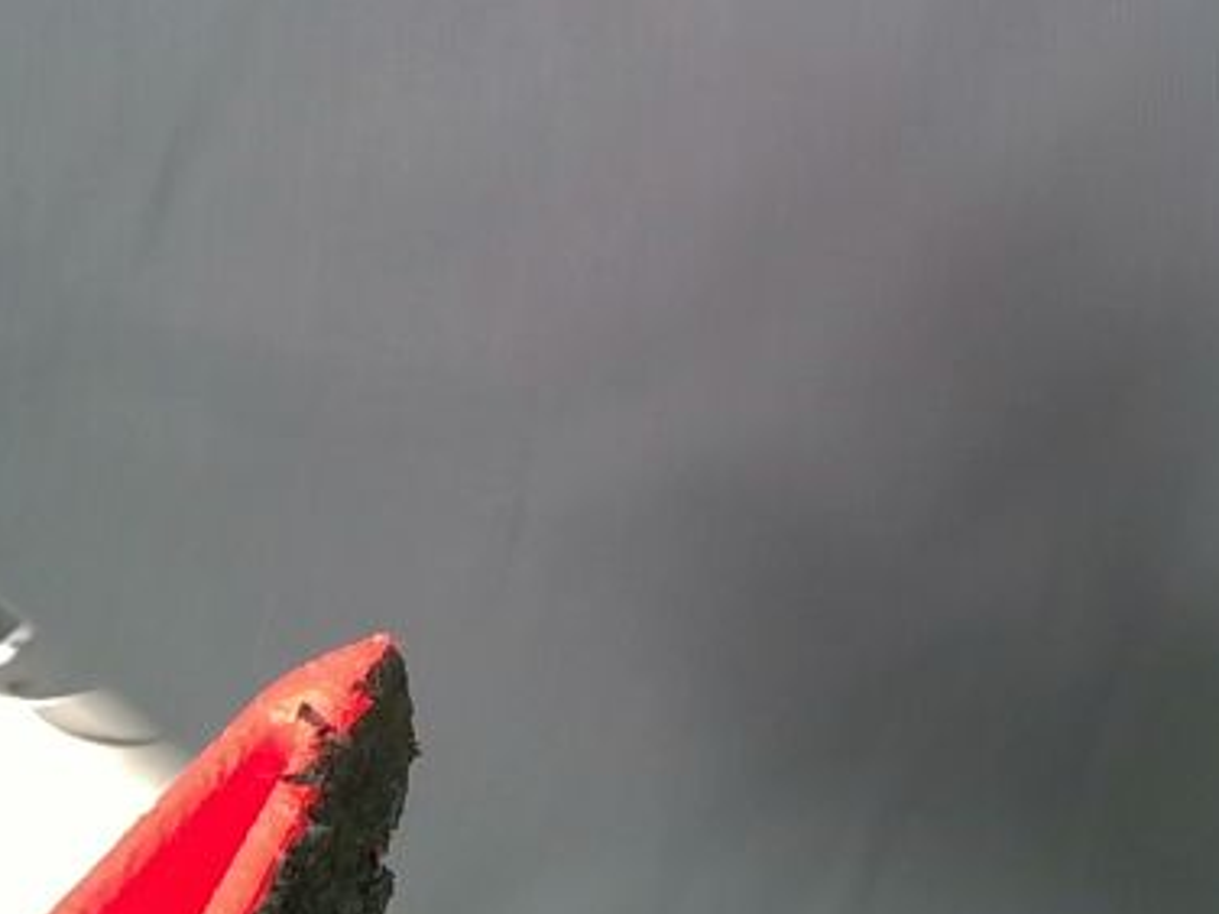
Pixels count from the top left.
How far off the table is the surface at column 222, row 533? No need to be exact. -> 0.00 m
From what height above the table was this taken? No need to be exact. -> 0.18 m
